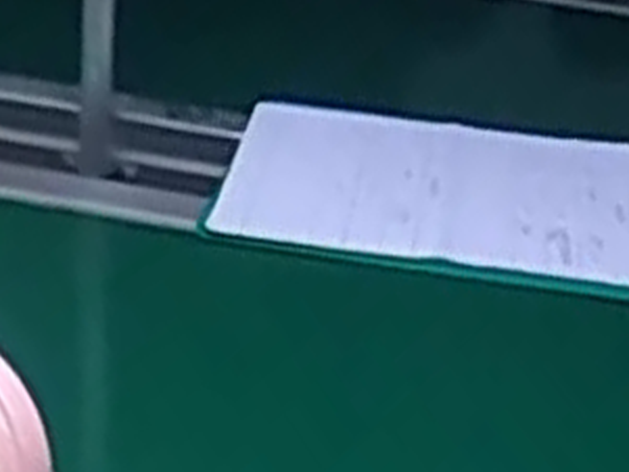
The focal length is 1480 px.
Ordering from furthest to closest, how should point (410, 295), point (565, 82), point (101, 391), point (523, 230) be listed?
point (565, 82)
point (101, 391)
point (410, 295)
point (523, 230)

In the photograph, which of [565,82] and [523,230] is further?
[565,82]

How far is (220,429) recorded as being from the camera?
44.83 inches

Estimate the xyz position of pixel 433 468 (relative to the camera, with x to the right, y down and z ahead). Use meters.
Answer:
(0.086, 0.169, 1.074)

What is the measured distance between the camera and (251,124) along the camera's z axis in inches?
40.31

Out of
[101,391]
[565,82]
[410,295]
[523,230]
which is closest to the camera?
[523,230]

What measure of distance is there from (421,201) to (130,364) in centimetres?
31.3

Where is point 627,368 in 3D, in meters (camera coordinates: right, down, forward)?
(0.197, 0.084, 0.922)

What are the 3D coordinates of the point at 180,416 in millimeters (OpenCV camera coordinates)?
(-100, 137, 1145)

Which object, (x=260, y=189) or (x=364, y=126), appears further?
(x=364, y=126)

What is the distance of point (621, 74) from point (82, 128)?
780mm

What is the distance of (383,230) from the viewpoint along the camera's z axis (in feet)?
2.936

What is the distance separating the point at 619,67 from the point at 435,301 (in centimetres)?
68.3

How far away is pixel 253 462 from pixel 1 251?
25.2cm

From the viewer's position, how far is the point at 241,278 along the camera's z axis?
108.3 cm

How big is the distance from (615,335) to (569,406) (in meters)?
0.083

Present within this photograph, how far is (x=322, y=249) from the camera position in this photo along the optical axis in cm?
86.3

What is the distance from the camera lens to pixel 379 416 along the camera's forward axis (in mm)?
1075

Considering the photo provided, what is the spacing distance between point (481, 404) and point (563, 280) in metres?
0.160

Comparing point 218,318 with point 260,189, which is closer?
point 260,189

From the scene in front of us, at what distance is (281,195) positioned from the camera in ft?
3.002

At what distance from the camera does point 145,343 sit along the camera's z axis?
3.732 feet

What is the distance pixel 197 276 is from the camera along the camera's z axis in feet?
3.612
